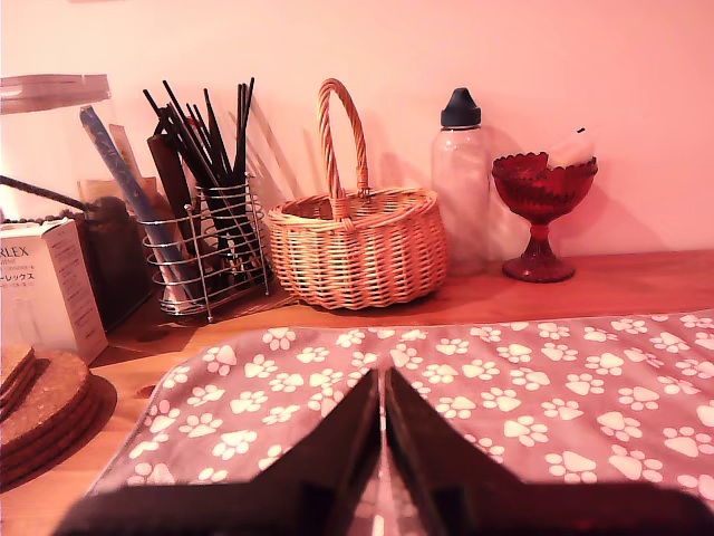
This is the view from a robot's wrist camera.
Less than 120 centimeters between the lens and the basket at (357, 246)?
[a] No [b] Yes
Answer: b
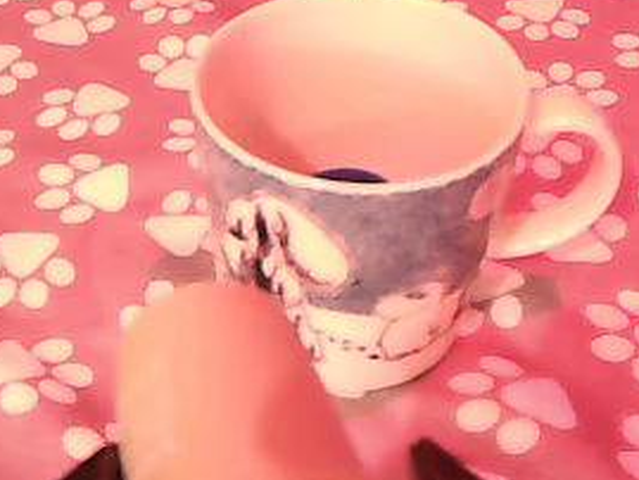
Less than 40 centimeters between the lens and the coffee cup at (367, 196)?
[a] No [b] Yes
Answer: b
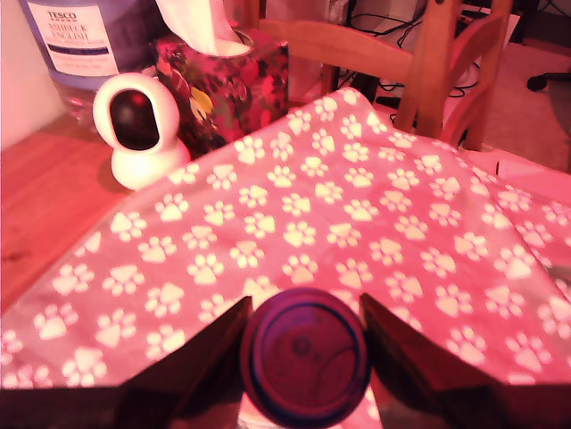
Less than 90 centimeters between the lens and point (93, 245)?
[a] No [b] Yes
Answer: b
